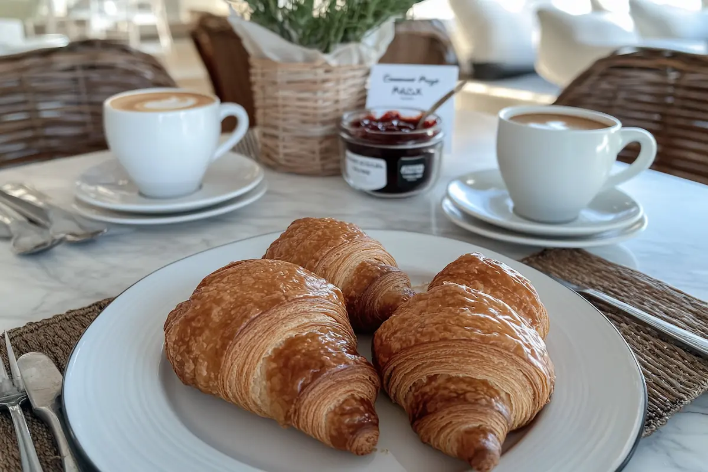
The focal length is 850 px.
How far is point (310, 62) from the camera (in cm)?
73.2
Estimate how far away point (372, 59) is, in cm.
76.6
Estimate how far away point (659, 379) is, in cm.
49.1
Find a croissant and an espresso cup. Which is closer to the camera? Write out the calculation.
Croissant: at (277, 350), depth ~ 45.8 cm
Espresso cup: at (563, 158), depth ~ 63.3 cm
Depths: 45.8 < 63.3
Closer to the camera: croissant
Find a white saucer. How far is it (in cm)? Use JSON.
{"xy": [538, 239], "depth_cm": 63.0}
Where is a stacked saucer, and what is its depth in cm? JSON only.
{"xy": [504, 224], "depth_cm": 63.2}
